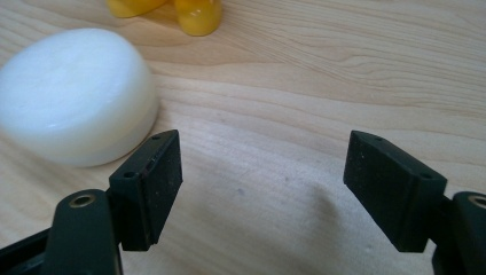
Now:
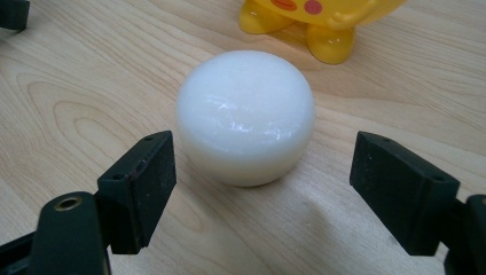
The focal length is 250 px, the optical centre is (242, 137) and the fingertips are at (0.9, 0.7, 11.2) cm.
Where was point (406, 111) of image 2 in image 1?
[267, 70]
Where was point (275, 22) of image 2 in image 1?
[144, 3]
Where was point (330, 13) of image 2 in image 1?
out of view
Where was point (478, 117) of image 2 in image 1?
[332, 65]
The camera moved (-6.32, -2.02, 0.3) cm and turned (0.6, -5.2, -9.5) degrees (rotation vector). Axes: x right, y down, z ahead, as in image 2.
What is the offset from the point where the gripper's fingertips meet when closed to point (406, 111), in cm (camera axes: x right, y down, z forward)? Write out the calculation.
In image 1: (267, 70)
Lens distortion: small
Corrected for the turn = (267, 70) rotated by (-0.6, 5.2, 9.5) degrees = (301, 79)
Disparity in x = 301 − 406 = -105 px
Pixels from centre = 301 − 242 = 59 px
Depth = (focal length × move right − pixels from centre × move ahead) / disparity = (250 × (-6.32) − 59 × 0.3) / (-105) = (-1580 − 17.7) / (-105) = -1597.7 / (-105) = 15.2 cm
Right of the camera = (x − centre x) × depth / focal length = (406 − 242) × 15.2 / 250 = 10.0 cm
Down from the camera = (y − centre y) × depth / focal length = (111 − 137) × 15.2 / 250 = -1.6 cm
Offset = (right, down, depth) − fingertips = (10.0, -1.6, 15.2) − (0.9, 0.7, 11.2) = (9.1, -2.3, 4.0) cm
Between the fingers? no
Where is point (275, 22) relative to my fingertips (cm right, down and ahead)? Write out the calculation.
In image 1: (144, 3)
Lens distortion: small
Corrected for the turn = (144, 3) rotated by (-0.6, 5.2, 9.5) degrees = (192, -2)
Disparity in x = 192 − 275 = -83 px
Pixels from centre = 192 − 242 = -50 px
Depth = (focal length × move right − pixels from centre × move ahead) / disparity = (250 × (-6.32) − (-50) × 0.3) / (-83) = (-1580 − (-15)) / (-83) = -1565 / (-83) = 18.9 cm
Right of the camera = (x − centre x) × depth / focal length = (275 − 242) × 18.9 / 250 = 2.5 cm
Down from the camera = (y − centre y) × depth / focal length = (22 − 137) × 18.9 / 250 = -8.7 cm
Offset = (right, down, depth) − fingertips = (2.5, -8.7, 18.9) − (0.9, 0.7, 11.2) = (1.6, -9.4, 7.7) cm
Between the fingers? no
